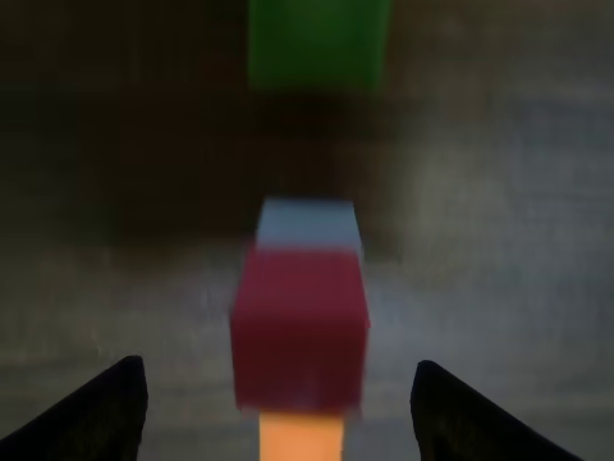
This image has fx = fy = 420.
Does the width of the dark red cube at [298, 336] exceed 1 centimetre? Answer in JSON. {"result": true}
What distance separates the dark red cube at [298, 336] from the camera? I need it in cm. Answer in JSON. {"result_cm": 7.5}
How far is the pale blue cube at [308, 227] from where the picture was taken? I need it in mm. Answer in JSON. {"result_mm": 106}
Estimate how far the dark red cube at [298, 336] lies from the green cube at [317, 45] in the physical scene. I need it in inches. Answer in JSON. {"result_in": 2.2}
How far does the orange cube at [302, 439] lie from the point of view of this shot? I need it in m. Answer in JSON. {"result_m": 0.122}
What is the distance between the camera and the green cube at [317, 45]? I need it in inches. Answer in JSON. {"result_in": 3.1}
